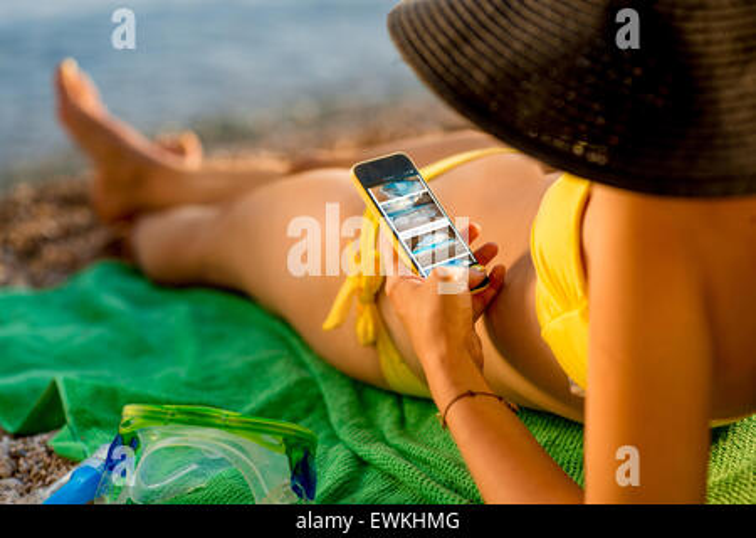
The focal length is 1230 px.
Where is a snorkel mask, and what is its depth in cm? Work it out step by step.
Position in the image: (207, 458)
Edges: (108, 454), (313, 461)
Span in pixels = √((313 − 108)² + (461 − 454)²) = 205 px
Physical span ≈ 14.6 cm
Depth = focal length × physical span ÷ span in pixels = 1230 × 14.6 ÷ 205 = 87.6 cm
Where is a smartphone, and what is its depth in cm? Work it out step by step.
Position in the image: (414, 216)
Edges: (368, 162), (474, 290)
Span in pixels = √((474 − 368)² + (290 − 162)²) = 166 px
Physical span ≈ 12.4 cm
Depth = focal length × physical span ÷ span in pixels = 1230 × 12.4 ÷ 166 = 91.9 cm
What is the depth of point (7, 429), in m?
1.031
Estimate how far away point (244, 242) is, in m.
1.193
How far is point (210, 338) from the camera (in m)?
1.201
